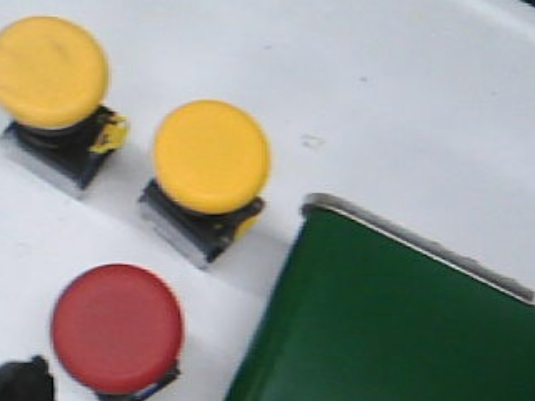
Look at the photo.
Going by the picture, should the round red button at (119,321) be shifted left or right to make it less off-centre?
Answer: right
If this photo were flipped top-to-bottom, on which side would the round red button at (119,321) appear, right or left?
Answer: left
